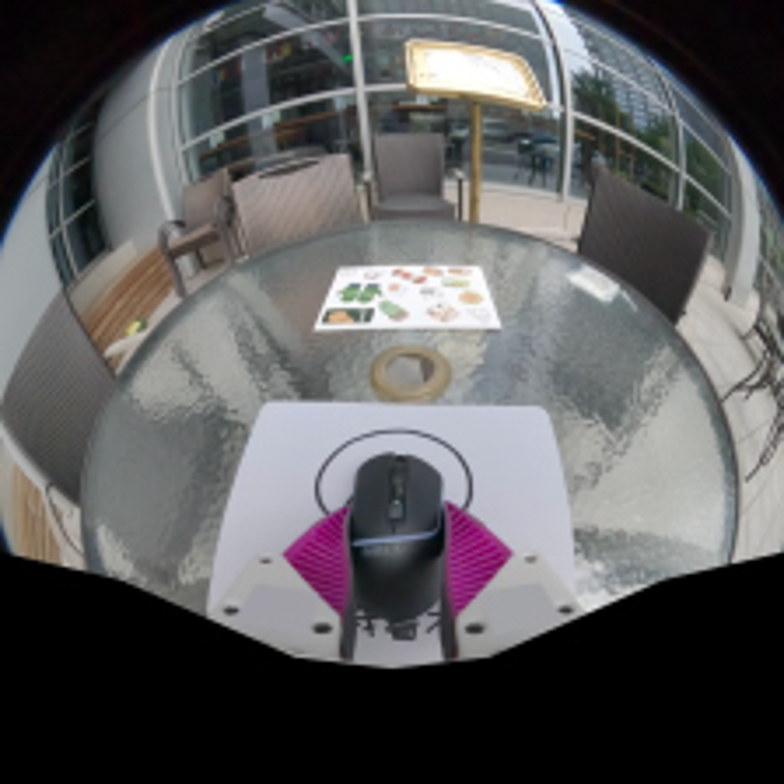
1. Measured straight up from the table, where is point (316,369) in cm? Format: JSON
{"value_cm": 0.0}
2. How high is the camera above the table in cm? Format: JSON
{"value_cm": 21.5}
